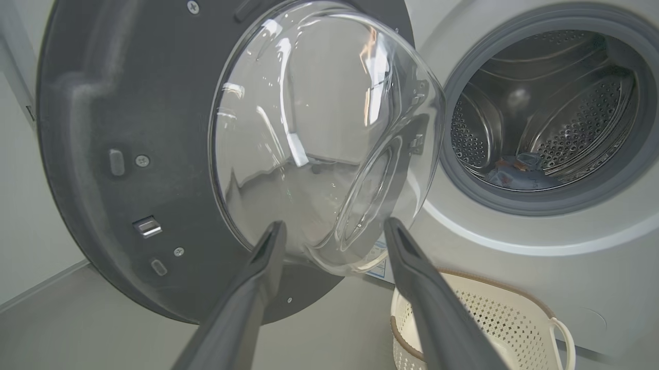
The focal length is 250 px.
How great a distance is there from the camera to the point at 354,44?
215mm

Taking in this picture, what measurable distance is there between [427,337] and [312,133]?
173mm

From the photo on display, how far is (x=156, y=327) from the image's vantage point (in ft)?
1.89

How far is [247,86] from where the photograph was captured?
0.19 metres

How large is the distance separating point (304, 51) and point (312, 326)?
1.899 feet

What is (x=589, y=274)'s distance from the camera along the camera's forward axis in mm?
436

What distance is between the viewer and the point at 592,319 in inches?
18.44

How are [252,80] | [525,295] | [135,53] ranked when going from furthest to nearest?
[525,295] > [252,80] > [135,53]

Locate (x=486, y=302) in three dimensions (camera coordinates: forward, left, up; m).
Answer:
(0.542, -0.341, -0.231)

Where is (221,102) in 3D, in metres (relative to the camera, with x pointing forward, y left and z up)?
(0.181, 0.079, 0.069)

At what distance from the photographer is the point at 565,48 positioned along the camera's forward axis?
0.57m

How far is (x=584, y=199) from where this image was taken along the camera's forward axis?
407 mm

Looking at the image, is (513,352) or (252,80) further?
(513,352)

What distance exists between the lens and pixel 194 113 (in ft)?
0.56

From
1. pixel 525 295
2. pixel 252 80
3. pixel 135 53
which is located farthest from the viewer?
pixel 525 295

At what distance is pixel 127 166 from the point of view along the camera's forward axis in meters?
0.15

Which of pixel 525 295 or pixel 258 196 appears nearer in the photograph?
pixel 258 196

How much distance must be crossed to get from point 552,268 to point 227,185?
58.6 centimetres

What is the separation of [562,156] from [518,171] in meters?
0.23

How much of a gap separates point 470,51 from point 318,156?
1.190ft

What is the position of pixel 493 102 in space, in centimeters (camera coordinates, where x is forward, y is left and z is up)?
(69.6, -45.9, 26.8)

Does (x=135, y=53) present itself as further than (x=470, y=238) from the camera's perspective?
No

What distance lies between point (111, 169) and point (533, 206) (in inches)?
23.12
